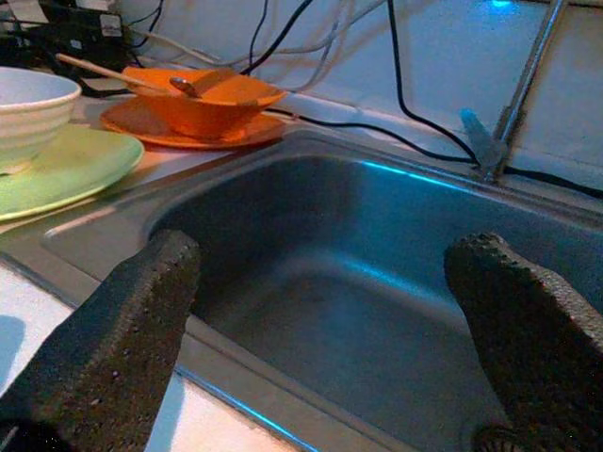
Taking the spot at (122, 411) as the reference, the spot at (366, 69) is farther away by 44.6cm.
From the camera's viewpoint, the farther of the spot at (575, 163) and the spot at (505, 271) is the spot at (575, 163).
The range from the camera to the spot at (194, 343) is 17.8cm.
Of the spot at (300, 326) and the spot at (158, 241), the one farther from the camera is the spot at (300, 326).
